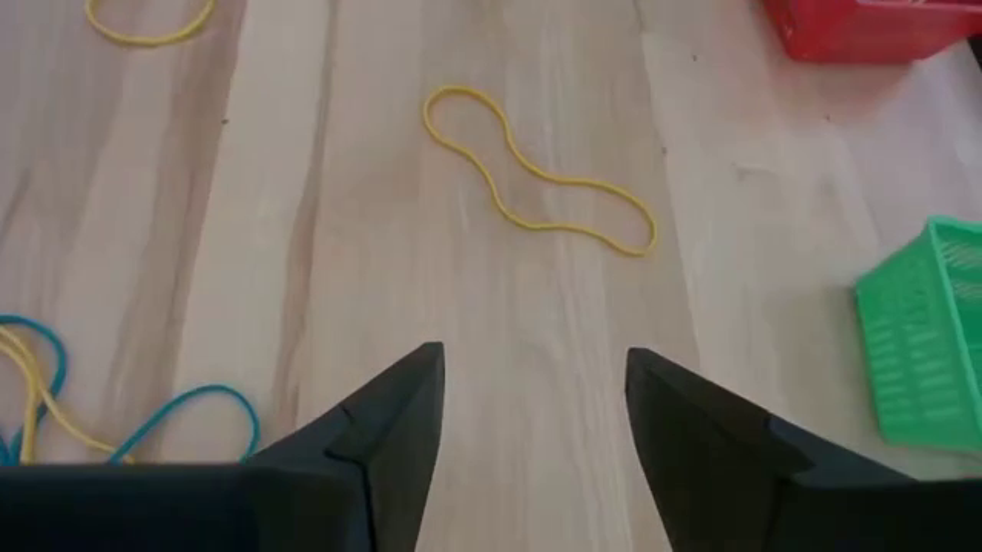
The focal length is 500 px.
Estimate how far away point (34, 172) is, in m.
0.21
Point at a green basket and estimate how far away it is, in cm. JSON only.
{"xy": [918, 296], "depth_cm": 23.7}
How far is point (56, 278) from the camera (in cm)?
19.7
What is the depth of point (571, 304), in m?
0.24
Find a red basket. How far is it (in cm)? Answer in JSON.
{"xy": [840, 31], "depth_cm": 31.9}
